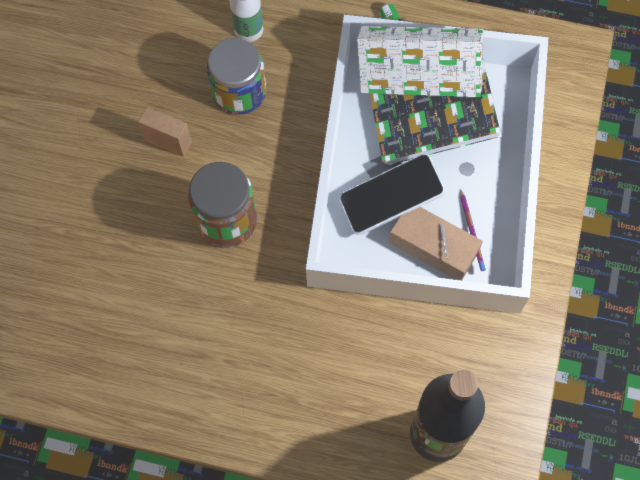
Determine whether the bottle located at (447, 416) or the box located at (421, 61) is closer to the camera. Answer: bottle
